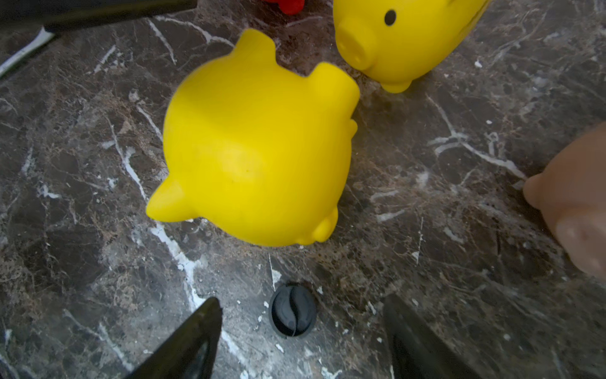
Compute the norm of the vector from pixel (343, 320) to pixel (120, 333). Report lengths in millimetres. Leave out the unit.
183

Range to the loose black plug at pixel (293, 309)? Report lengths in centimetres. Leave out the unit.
16.3

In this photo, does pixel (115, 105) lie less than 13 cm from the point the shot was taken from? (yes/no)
No

